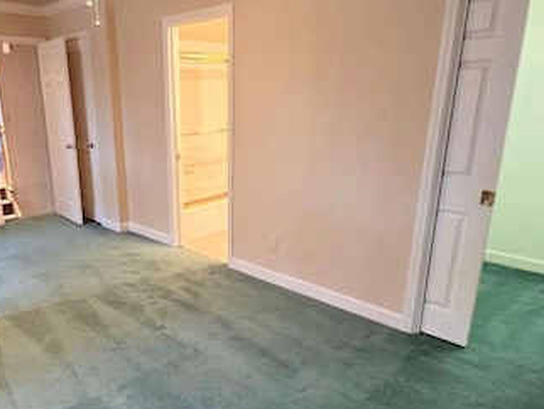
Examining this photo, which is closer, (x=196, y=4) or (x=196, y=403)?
(x=196, y=403)

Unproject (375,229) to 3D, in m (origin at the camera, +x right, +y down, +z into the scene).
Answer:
(0.63, 0.18, 2.97)

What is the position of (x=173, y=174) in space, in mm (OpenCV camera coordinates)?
(-1008, -278, 4132)

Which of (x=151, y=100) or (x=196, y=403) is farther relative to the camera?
(x=151, y=100)

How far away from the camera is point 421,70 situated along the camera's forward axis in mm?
2659

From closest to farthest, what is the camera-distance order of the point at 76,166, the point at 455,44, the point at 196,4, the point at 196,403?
the point at 196,403 → the point at 455,44 → the point at 196,4 → the point at 76,166

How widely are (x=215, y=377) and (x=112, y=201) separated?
3079 mm

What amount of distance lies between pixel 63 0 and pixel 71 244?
266 cm

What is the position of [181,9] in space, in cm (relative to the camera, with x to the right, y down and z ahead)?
(-81, -164, 366)

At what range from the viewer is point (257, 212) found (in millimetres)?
3562

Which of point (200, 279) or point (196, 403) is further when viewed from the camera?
point (200, 279)

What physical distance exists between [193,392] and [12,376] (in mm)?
1033

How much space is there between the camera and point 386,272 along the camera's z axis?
9.76 ft

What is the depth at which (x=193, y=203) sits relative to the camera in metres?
5.34

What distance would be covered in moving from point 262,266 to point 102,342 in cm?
150

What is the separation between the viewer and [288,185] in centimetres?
333

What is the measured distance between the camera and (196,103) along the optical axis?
5.30 m

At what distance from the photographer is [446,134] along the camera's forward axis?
2664 millimetres

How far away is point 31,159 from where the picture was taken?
5.37 metres

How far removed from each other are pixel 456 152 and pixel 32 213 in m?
5.06

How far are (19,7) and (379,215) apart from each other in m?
4.58

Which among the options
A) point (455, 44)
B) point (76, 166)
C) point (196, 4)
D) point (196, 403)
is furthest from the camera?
point (76, 166)

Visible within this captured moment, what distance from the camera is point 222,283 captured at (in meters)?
3.52
